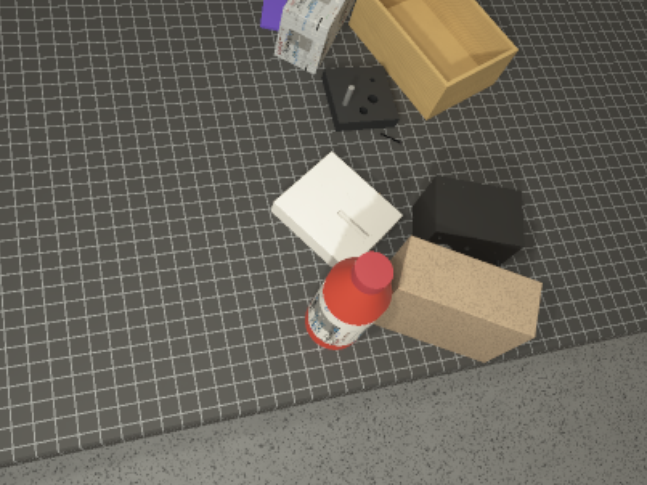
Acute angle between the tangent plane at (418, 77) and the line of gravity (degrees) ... 0
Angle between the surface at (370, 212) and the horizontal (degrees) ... 0
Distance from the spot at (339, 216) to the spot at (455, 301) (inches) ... 6.1
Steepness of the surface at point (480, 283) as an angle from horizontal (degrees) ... 0
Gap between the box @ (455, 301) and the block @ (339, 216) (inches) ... 0.9
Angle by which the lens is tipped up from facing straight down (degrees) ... 27
